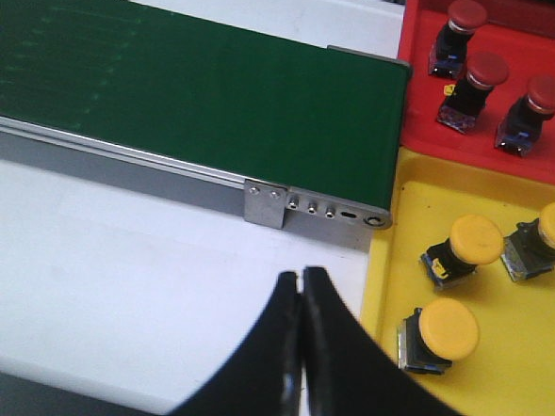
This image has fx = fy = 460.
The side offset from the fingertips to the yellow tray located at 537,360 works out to 0.180 meters to the right.
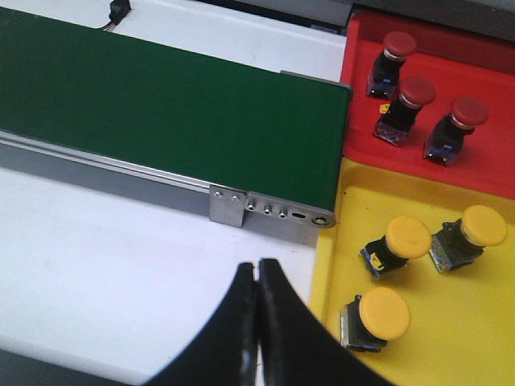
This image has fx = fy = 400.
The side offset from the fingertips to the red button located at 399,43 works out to 0.157 meters to the right.
